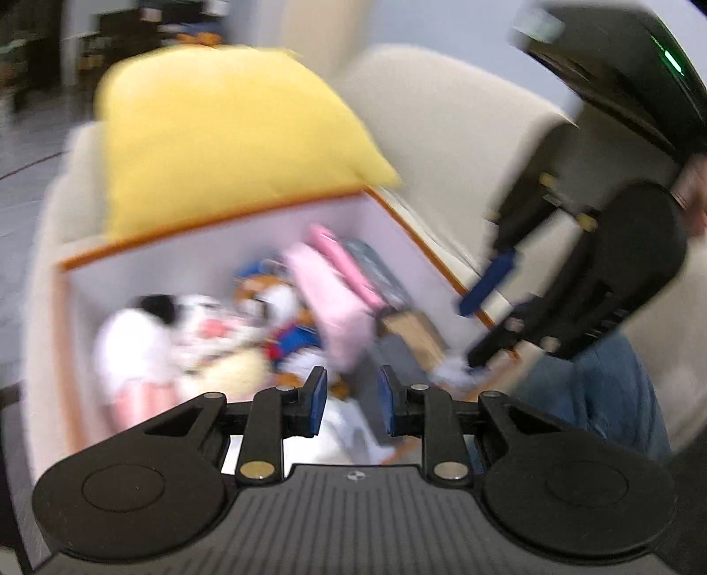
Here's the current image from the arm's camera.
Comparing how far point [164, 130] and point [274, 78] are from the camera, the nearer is point [164, 130].
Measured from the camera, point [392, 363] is 23 centimeters away.
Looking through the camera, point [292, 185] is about 40 centimeters away.
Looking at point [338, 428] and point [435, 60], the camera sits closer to point [338, 428].
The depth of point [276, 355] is 24 centimeters.
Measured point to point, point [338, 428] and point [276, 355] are 8 centimeters apart.
